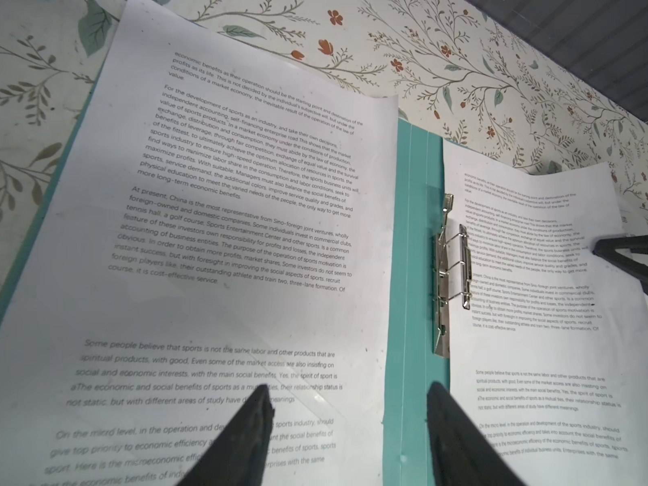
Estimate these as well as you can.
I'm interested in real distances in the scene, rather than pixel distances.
[request] Between the spot at pixel (273,27) and the spot at pixel (291,253), what's the distance? Reply in plain English.
[reply] roughly 185mm
[request] How far is the spot at pixel (492,261) from the spot at pixel (288,253)? Reply in plain English.
[reply] That's roughly 203mm.
[request] I'd like to know the distance between the spot at pixel (33,177) and the spot at pixel (203,131). Reply in plain English.
[reply] Approximately 90mm.
[request] How far away does the spot at pixel (33,177) sit from the point where this was shot? Reply in plain English.
[reply] 161mm, roughly.
[request] The spot at pixel (492,261) — depth? Reply in plain English.
[reply] 259mm, roughly.
